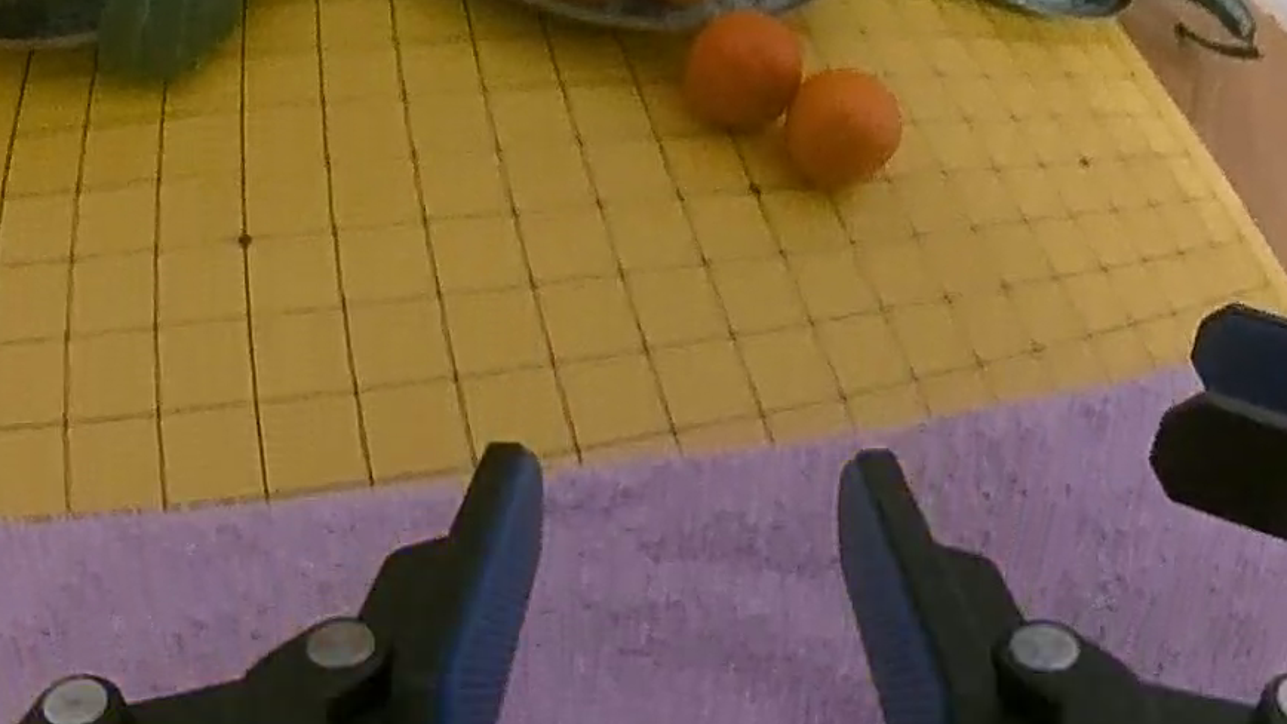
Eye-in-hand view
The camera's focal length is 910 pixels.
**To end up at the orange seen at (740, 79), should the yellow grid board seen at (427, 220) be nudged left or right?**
right

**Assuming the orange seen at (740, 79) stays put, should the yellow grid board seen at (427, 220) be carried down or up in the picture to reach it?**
up

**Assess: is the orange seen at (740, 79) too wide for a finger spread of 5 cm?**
no

